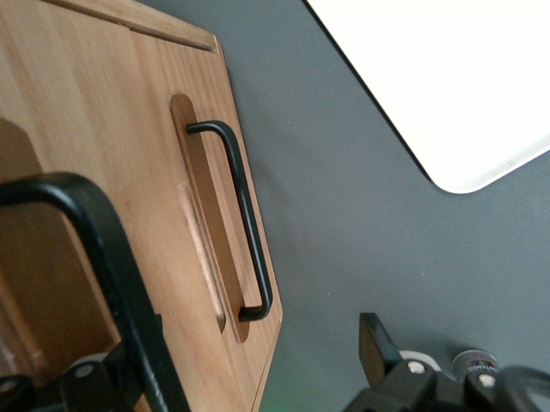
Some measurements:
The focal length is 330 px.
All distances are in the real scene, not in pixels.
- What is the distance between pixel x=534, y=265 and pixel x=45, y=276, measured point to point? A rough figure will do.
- 17 inches
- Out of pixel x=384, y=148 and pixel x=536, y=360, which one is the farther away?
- Pixel x=536, y=360
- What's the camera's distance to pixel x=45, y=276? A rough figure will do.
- 5 inches
